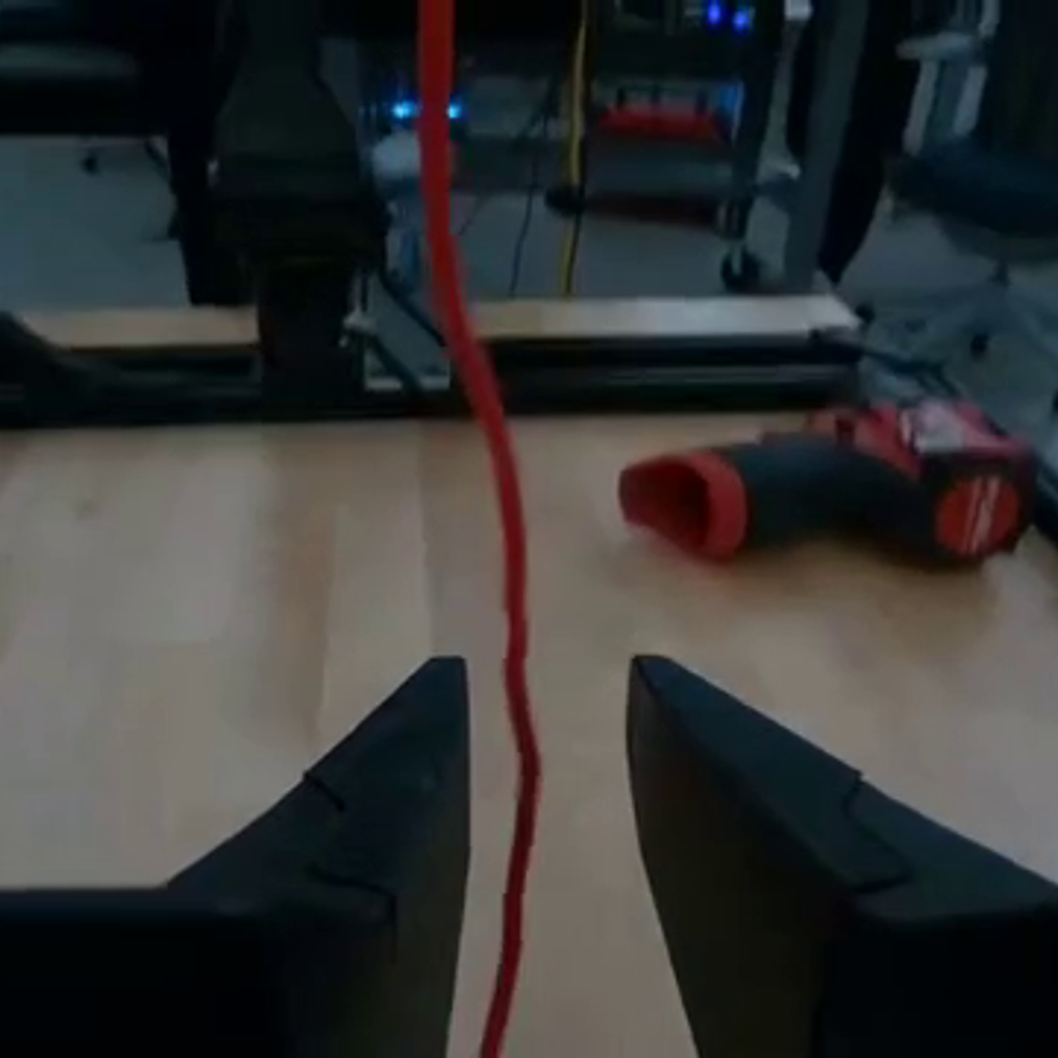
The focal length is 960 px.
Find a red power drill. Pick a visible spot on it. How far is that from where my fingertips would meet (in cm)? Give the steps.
Where the fingertips would meet: at (551, 695), depth ≈ 10.9 cm
Red power drill: at (847, 486), depth ≈ 42.3 cm
Forward = object depth − fingertip depth = 42.3 − 10.9 = 31.4 cm
Right of the fingertips ≈ 16.3 cm
Down from the fingertips ≈ -3.9 cm
Total distance = √(forward² + right² + down²) = √(31.4² + 16.3² + (-3.9)²) = 35.6 cm
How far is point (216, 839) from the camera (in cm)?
30.8
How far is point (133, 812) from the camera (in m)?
0.316
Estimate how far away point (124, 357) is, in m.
0.572
